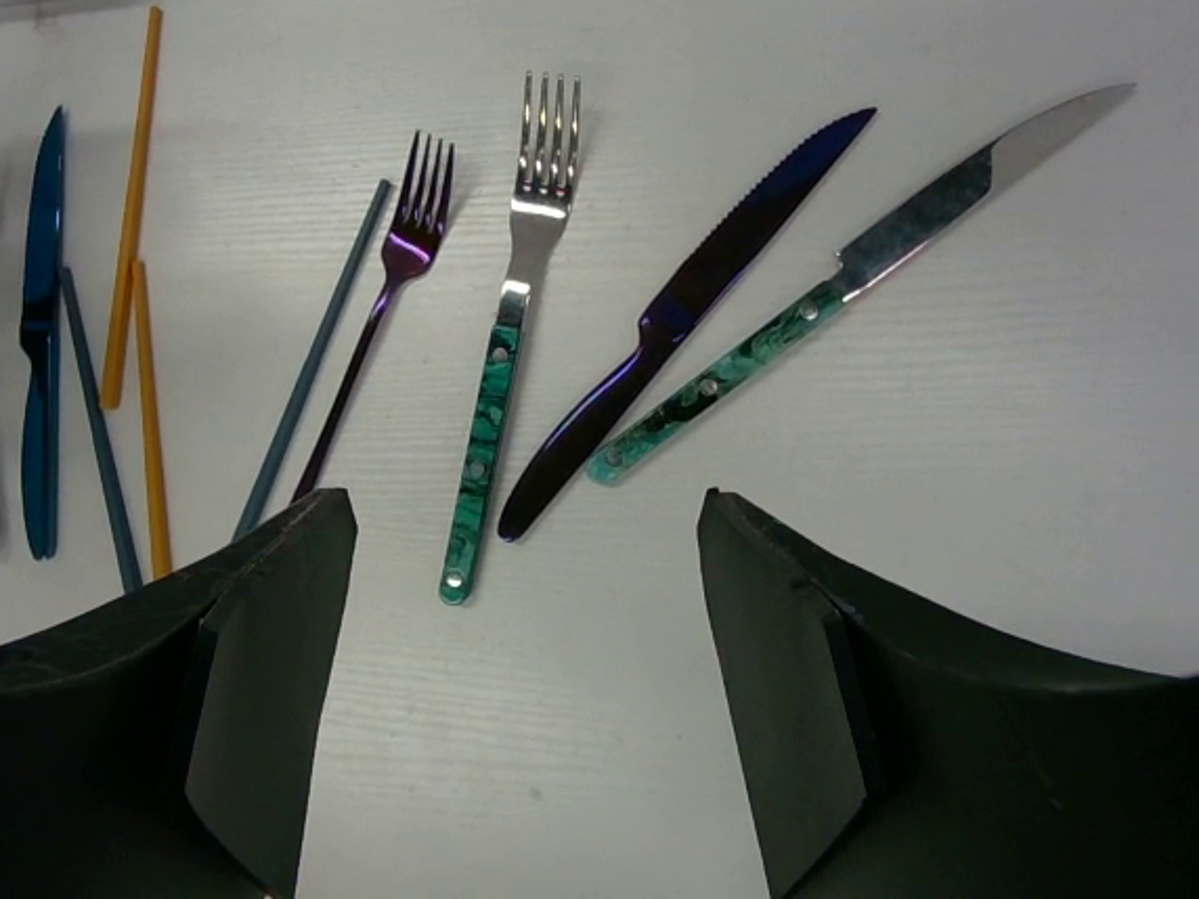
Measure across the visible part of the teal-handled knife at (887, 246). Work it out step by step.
Actual span ≈ 22.5 cm
Endpoints: (588, 471), (1096, 90)
Span in pixels = √((1096 - 588)² + (471 - 90)²) = 635 px
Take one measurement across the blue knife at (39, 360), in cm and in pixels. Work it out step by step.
Actual span ≈ 20.3 cm
Endpoints: (36, 558), (44, 133)
Span in pixels = √((44 - 36)² + (558 - 133)²) = 425 px
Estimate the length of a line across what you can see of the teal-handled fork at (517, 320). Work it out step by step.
Actual span ≈ 20.8 cm
Endpoints: (473, 584), (559, 76)
Span in pixels = √((559 - 473)² + (584 - 76)²) = 515 px
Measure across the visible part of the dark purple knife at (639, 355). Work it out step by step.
Actual span ≈ 20.0 cm
Endpoints: (500, 522), (837, 120)
Span in pixels = √((837 - 500)² + (522 - 120)²) = 525 px
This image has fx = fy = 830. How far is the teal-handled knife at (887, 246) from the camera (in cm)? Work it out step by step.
Depth = focal length × actual span / span in pixels = 830 × 22.5 / 635 = 29.4 cm
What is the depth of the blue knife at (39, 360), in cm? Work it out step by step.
Depth = focal length × actual span / span in pixels = 830 × 20.3 / 425 = 39.6 cm
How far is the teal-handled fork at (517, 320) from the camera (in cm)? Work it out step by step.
Depth = focal length × actual span / span in pixels = 830 × 20.8 / 515 = 33.5 cm
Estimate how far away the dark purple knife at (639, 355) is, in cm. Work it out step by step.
Depth = focal length × actual span / span in pixels = 830 × 20.0 / 525 = 31.6 cm
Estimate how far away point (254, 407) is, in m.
0.365
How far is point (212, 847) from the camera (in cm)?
8.6
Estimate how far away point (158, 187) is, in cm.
37.9
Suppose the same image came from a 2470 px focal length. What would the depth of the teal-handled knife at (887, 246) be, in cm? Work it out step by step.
Depth = focal length × actual span / span in pixels = 2470 × 22.5 / 635 = 87.5 cm
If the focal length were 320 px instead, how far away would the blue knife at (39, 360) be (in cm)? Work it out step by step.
Depth = focal length × actual span / span in pixels = 320 × 20.3 / 425 = 15.3 cm
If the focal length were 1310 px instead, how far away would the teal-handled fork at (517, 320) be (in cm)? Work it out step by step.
Depth = focal length × actual span / span in pixels = 1310 × 20.8 / 515 = 52.9 cm
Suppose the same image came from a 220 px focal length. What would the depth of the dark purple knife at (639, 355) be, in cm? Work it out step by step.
Depth = focal length × actual span / span in pixels = 220 × 20.0 / 525 = 8.4 cm
